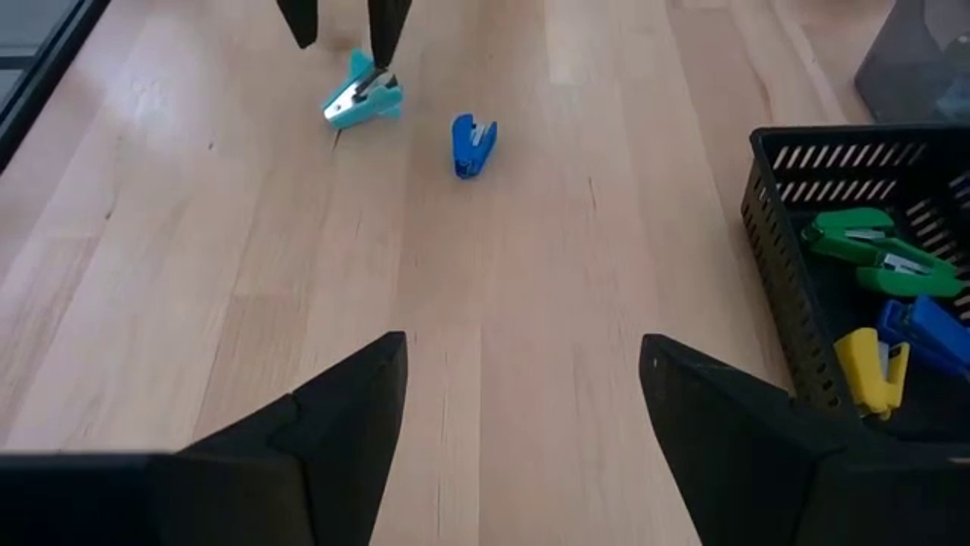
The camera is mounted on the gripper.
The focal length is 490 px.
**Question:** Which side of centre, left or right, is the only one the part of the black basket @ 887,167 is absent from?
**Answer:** Left.

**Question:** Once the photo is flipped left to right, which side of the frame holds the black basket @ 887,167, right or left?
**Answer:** Left.

